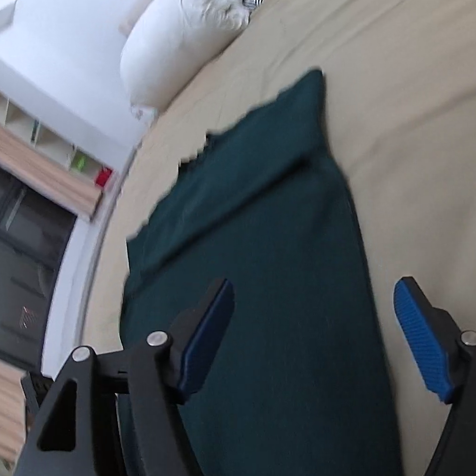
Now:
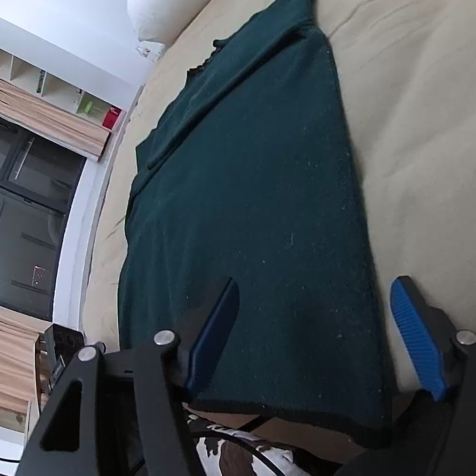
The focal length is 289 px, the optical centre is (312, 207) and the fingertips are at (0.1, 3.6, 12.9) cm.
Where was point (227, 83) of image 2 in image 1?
[225, 207]
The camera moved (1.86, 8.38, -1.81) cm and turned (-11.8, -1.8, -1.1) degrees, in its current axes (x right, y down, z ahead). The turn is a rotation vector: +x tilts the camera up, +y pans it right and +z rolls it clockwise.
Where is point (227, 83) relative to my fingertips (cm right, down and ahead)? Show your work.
Match in image 1: (225, 207)
Lens distortion: too large to triangulate
Depth by eye ≈ 30.2 cm
Right of the camera ≈ -9.9 cm
Down from the camera ≈ -14.4 cm
From the fingertips = (right, down, depth) - fingertips = (-9.9, -14.4, 30.2) - (0.1, 3.6, 12.9) = (-10.0, -18.0, 17.3) cm
Between the fingers? no
